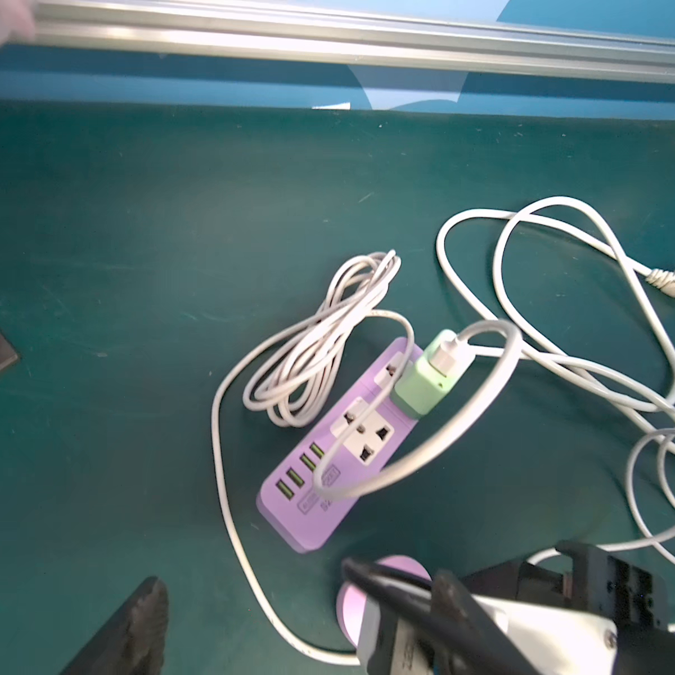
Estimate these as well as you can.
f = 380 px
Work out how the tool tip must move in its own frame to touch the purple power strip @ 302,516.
0.3 centimeters right / 8.5 centimeters down / 9.9 centimeters forward
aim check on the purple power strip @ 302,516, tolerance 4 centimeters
no
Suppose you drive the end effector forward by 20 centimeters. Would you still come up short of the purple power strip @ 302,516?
no
